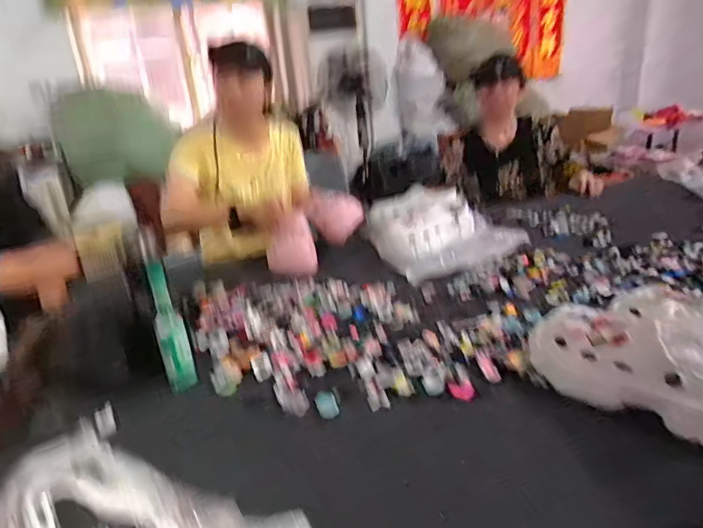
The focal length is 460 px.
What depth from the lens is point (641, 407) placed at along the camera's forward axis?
0.52 metres

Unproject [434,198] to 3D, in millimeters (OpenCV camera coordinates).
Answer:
(210, -166, 1176)

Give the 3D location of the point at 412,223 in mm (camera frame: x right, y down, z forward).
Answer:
(139, -91, 1057)

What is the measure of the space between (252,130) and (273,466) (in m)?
0.95

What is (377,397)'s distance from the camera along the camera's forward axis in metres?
0.62

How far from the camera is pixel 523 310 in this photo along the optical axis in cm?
78.4

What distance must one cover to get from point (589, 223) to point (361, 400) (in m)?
0.82

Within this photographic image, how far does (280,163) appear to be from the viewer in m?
1.37

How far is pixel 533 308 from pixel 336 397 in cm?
37.6

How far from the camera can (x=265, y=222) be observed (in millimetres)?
1045

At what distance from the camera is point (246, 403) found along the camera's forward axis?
0.65m

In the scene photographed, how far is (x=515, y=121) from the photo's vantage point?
1669 mm

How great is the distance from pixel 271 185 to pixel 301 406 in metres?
0.86

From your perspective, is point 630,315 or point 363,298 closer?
point 630,315

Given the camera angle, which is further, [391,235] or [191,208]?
[191,208]

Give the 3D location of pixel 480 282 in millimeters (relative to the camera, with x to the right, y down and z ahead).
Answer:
(255, 36, 916)

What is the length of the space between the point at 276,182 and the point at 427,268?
0.59 meters

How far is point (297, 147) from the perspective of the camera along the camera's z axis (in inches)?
55.35

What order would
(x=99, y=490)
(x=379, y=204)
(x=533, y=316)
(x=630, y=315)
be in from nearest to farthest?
(x=99, y=490) → (x=630, y=315) → (x=533, y=316) → (x=379, y=204)

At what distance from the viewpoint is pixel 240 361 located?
2.358 ft

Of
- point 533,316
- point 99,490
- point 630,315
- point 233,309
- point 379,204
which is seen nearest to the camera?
point 99,490

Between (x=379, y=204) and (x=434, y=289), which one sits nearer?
(x=434, y=289)

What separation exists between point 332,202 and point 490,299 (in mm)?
431
